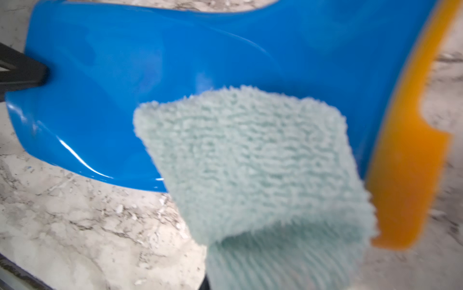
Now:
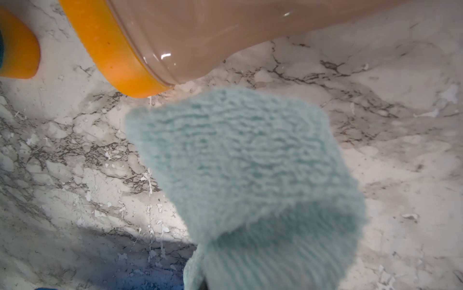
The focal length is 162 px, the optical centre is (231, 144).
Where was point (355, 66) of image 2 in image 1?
out of view
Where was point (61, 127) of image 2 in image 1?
out of view
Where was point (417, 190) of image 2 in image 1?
out of view
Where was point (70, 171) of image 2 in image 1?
out of view
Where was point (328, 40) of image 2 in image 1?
out of view
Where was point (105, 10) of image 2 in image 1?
out of view
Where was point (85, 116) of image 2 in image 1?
out of view
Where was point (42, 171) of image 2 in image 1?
out of view
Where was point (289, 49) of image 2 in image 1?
out of view
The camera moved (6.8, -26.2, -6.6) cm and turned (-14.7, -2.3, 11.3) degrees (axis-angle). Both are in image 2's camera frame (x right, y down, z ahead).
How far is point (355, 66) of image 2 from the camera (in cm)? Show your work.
Match in image 1: out of view, so can't triangulate
Depth ~ 12.6 cm
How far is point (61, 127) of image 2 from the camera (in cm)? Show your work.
Match in image 1: out of view, so can't triangulate
Depth ~ 19.0 cm
